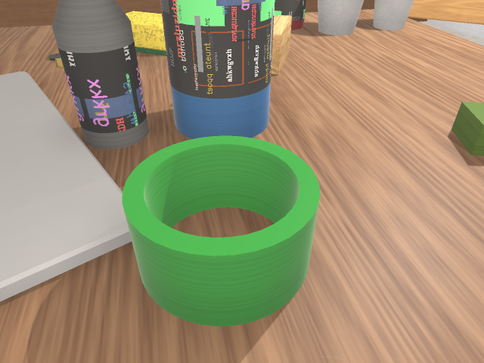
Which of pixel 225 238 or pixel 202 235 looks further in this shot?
pixel 202 235

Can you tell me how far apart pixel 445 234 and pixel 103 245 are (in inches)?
7.88

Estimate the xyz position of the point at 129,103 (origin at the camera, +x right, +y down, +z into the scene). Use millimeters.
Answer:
(-89, -61, 285)

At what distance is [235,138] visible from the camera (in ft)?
0.70

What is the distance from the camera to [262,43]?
0.897ft

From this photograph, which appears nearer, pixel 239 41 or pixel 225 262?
pixel 225 262

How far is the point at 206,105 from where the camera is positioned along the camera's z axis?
0.940ft

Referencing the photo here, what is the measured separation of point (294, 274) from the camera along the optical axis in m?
0.17

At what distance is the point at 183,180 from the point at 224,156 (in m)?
0.03

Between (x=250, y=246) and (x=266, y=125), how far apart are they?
0.20 metres

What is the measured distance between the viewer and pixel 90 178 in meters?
0.24

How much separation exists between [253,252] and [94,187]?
139mm

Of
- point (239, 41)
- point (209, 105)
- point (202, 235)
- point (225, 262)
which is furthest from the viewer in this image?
point (209, 105)

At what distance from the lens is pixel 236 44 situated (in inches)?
10.26

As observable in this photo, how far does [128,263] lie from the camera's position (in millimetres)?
199

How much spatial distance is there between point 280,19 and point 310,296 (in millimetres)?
392

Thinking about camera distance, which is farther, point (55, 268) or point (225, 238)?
point (55, 268)

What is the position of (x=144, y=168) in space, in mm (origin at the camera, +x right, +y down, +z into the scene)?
(-51, -7, 189)

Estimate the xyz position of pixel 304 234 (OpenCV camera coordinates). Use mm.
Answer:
(27, 23, 158)

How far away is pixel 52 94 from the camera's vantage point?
388 millimetres

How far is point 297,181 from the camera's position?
0.18 m

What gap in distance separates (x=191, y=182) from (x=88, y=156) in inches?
3.80

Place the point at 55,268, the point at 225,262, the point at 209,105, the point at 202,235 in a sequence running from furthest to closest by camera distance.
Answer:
the point at 209,105 > the point at 202,235 > the point at 55,268 > the point at 225,262
